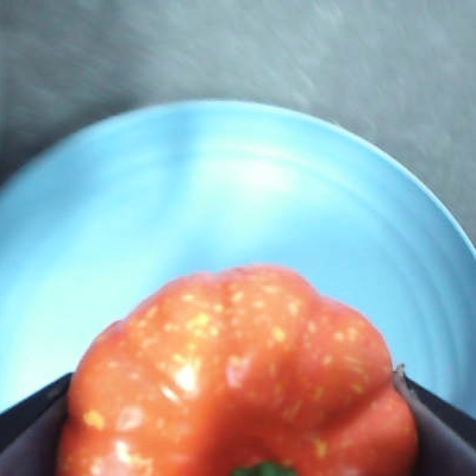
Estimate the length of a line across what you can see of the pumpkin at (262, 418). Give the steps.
True size ≈ 6.6 cm
Endpoints: (70, 418), (411, 418)
Apparent size = 411 − 70 = 341 px
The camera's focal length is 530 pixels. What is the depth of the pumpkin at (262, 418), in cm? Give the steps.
Depth = focal length × true size / apparent size = 530 × 6.6 / 341 = 10.3 cm
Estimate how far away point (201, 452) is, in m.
0.10
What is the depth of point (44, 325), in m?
0.20
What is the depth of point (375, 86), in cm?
24.2
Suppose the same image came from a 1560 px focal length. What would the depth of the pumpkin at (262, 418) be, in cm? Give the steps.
Depth = focal length × true size / apparent size = 1560 × 6.6 / 341 = 30.2 cm
